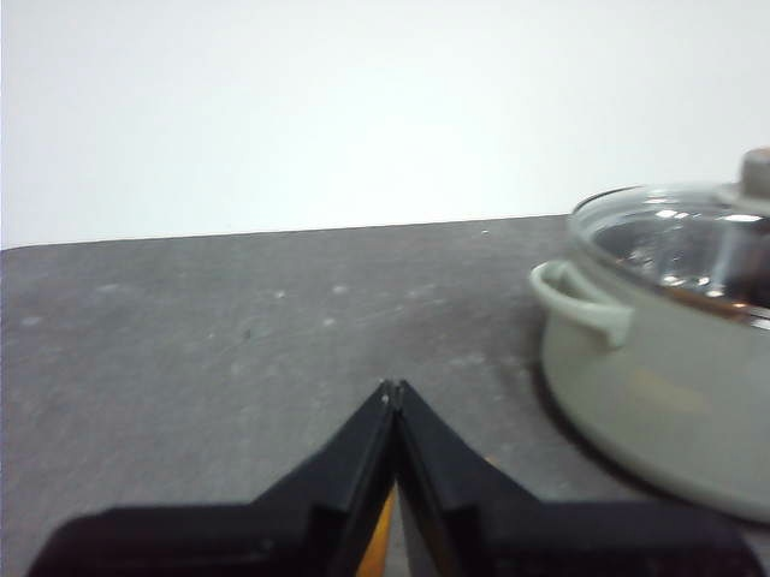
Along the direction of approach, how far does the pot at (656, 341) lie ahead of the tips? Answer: 6.1 in
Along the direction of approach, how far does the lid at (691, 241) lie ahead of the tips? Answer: 12.3 in
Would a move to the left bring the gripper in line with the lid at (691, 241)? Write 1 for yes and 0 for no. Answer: 0
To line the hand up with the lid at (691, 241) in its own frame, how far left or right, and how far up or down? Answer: right: 9.4 in, down: 1.8 in
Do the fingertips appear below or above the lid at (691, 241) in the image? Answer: below
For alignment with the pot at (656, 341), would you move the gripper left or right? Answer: right
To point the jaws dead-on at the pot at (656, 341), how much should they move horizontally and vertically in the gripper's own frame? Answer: right: 5.6 in, down: 2.4 in
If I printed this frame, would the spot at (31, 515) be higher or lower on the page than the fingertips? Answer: lower
